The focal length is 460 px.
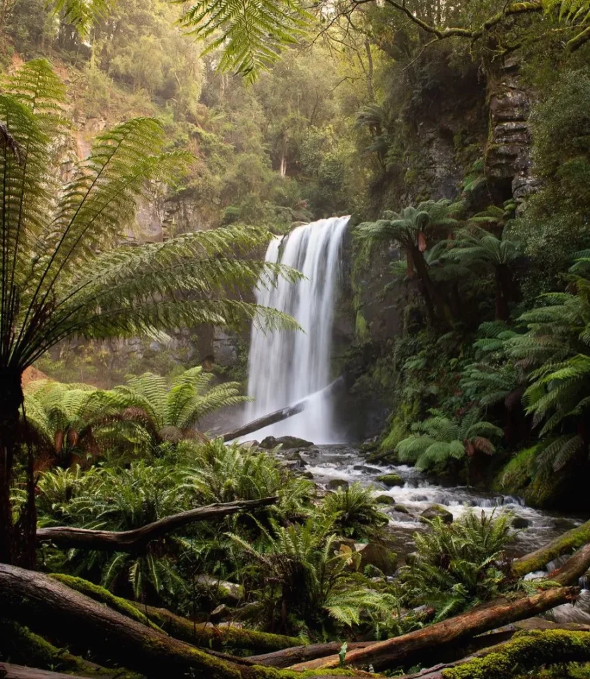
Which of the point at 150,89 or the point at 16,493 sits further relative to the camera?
the point at 150,89

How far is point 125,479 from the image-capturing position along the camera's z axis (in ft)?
12.1

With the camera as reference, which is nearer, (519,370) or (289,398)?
(519,370)

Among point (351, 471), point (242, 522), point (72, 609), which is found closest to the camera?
point (72, 609)

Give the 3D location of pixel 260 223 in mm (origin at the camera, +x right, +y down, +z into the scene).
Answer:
(-1456, -4886, 19453)

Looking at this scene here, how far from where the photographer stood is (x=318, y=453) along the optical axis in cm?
1112

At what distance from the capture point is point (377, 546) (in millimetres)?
3996

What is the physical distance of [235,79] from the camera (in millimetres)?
27891

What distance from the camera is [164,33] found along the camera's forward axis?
22188mm

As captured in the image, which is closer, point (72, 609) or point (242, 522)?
point (72, 609)

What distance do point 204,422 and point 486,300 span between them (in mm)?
12329

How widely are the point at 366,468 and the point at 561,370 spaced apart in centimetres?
482

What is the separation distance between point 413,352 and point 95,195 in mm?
10108

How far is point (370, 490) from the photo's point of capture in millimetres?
4602

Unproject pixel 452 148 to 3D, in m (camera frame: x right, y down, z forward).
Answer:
(4.39, -5.32, 12.80)

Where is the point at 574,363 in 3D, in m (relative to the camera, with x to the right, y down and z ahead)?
(3.22, 0.28, 5.32)

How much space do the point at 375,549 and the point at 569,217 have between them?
18.6ft

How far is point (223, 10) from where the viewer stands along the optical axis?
4.79 feet

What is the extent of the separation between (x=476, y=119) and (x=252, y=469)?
12.0 m

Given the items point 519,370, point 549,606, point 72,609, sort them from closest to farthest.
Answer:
point 72,609 < point 549,606 < point 519,370

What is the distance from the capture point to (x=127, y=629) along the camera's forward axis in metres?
1.36

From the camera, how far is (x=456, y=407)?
9.05 m

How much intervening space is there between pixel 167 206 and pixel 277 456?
51.5 ft
